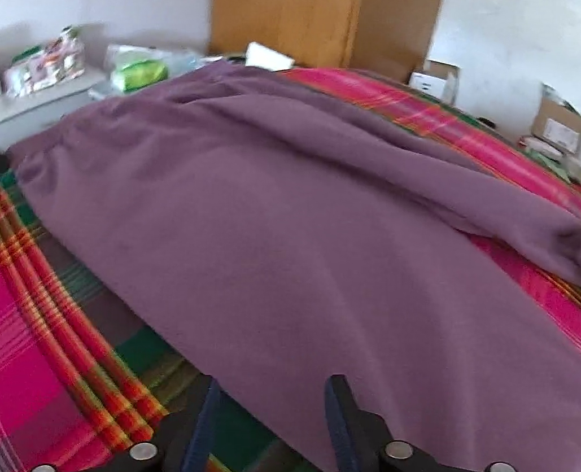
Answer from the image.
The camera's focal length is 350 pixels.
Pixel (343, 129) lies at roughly 284 mm from the camera.
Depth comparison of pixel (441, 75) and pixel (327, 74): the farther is pixel (441, 75).
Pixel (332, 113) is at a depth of 351 mm.
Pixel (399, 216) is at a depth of 244 mm.
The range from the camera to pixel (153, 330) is 161 mm.
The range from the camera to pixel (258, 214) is 222 mm.
